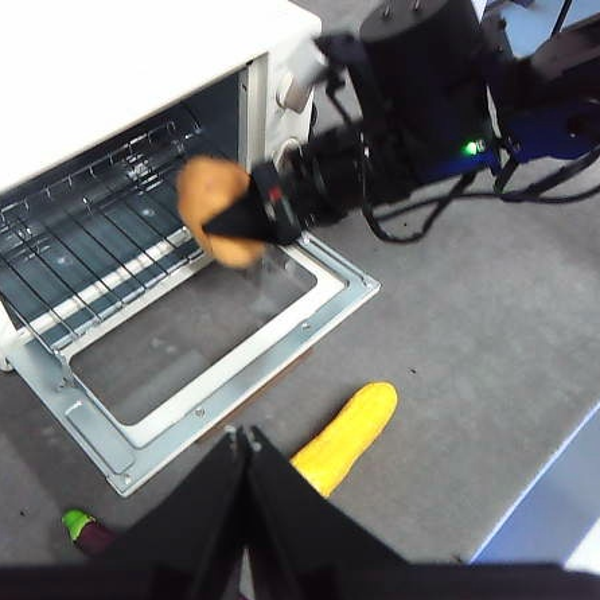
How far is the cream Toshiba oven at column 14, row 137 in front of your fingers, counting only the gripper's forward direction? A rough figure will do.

About 32cm, forward only.

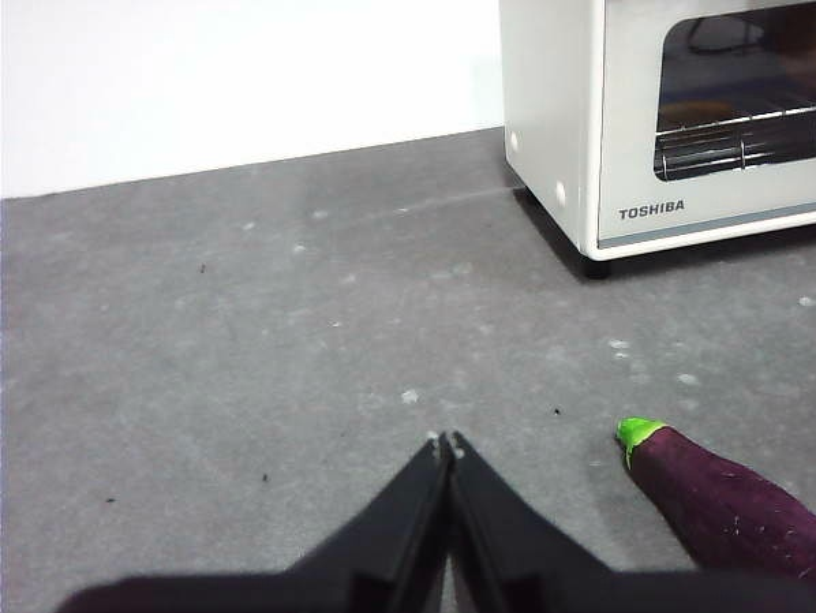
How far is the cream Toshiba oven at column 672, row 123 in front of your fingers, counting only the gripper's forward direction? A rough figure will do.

About 27cm, forward only.

